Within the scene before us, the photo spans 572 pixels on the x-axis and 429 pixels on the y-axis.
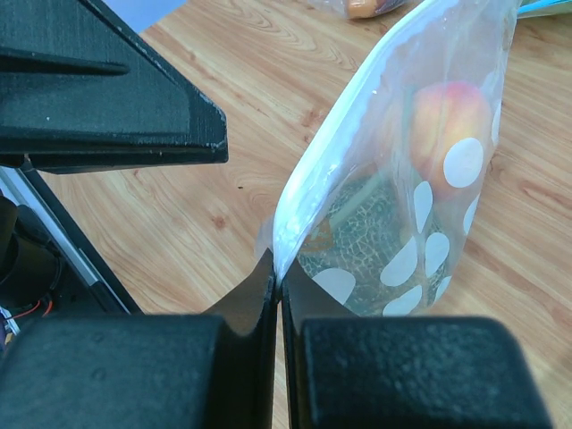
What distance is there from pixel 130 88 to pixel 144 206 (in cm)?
31.3

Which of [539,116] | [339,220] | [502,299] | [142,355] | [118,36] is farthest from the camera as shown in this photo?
[539,116]

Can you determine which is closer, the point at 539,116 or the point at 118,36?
the point at 118,36

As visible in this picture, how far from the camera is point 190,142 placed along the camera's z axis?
0.106 m

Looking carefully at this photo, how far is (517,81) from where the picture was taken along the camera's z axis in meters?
0.408

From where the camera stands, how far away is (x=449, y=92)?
0.604ft

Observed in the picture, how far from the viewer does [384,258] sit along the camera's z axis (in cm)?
19.6

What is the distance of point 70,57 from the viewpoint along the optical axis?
94 millimetres

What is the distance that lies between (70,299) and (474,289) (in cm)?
38.9

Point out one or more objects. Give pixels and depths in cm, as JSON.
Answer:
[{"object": "ball", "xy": [357, 228], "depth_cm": 17.4}]

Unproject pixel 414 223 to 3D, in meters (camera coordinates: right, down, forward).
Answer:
(0.078, 0.006, 0.204)

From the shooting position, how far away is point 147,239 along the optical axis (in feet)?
1.221

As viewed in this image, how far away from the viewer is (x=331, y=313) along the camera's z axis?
82 millimetres

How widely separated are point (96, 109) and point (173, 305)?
0.896 ft

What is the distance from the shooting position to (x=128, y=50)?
101 millimetres

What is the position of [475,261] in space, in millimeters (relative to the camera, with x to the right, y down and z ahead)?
(181, 45, 322)

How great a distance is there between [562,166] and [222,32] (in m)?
0.466

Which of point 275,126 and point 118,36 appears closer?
point 118,36
